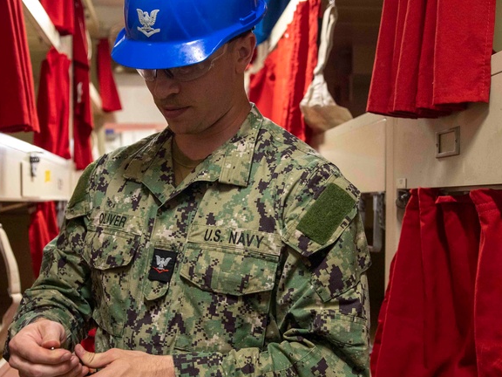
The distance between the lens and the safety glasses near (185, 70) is 97.3cm.
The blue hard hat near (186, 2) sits 97.3cm from the camera.
